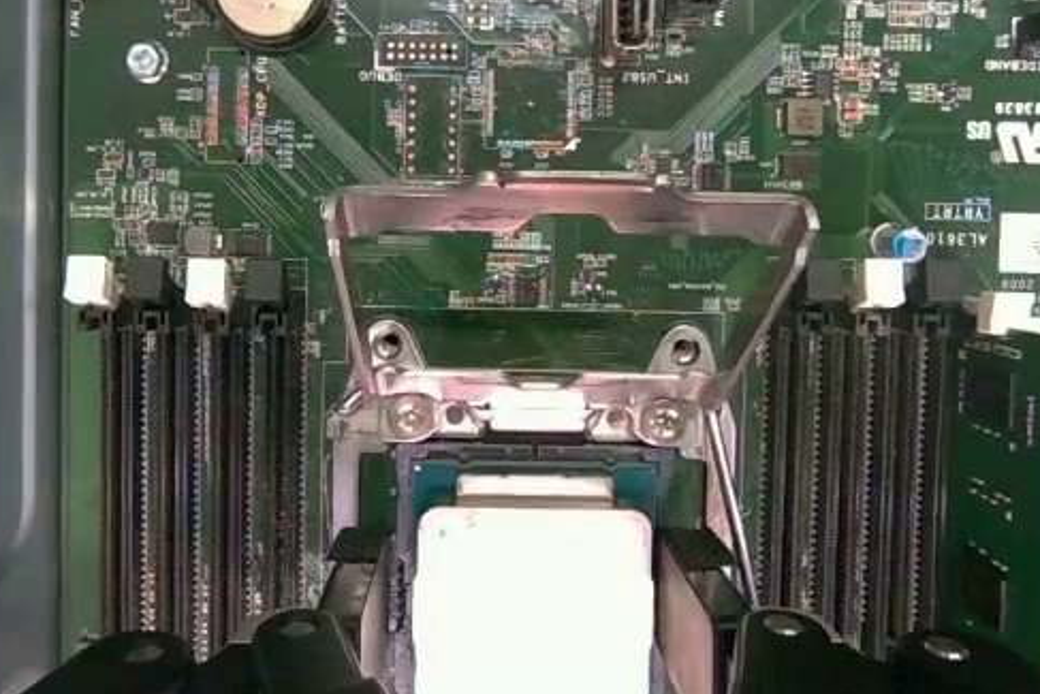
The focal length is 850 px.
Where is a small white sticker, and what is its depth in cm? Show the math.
Location: (1032, 238)
Edges: (1031, 274), (1034, 214)
Apparent span = √((1034 - 1031)² + (274 - 214)²) = 60 px
True span ≈ 1.2 cm
Distance = focal length · true span / apparent span = 850 · 1.2 / 60 = 17.0 cm
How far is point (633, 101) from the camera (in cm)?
16.1
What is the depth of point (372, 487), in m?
0.161
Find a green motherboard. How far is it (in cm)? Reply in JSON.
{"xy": [930, 62], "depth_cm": 16.1}
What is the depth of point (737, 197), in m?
0.160
